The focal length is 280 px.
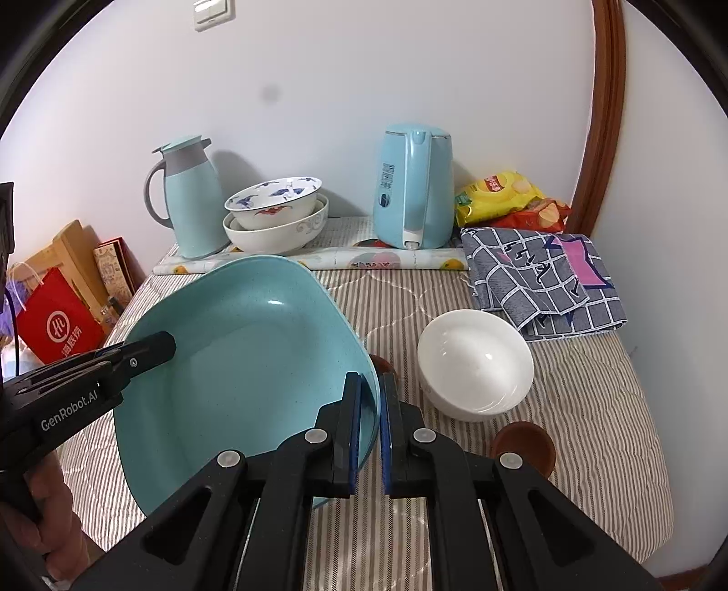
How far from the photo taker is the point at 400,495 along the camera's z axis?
0.065 m

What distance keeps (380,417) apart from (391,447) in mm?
22

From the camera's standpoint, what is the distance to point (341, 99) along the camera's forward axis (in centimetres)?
41.0

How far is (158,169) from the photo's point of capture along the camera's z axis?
1.171 feet

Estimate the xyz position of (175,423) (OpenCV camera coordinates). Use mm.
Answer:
(-113, 66, 125)

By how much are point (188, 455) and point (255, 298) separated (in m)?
0.104

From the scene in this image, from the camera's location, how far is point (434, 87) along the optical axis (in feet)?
1.270

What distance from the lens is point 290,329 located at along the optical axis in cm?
15.0

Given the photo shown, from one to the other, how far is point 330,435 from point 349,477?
0.60 inches

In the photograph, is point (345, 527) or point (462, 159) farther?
point (462, 159)

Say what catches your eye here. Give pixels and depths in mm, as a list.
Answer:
- small brown dish [523,443]: 225 mm
- checked cloth [546,273]: 365 mm
- blue kettle [414,187]: 337 mm
- white bowl [476,362]: 295 mm
- rolled mat [319,262]: 430 mm
- teal carafe [191,200]: 411 mm

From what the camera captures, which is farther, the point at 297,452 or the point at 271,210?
the point at 271,210

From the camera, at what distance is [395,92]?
400 millimetres

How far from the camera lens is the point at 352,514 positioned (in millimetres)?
203

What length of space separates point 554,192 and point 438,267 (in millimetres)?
396

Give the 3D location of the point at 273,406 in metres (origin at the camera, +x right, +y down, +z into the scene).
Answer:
(-0.049, 0.049, 0.131)

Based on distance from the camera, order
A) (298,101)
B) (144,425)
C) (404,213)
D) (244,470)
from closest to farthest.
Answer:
(244,470), (144,425), (404,213), (298,101)

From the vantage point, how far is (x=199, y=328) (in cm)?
15.2
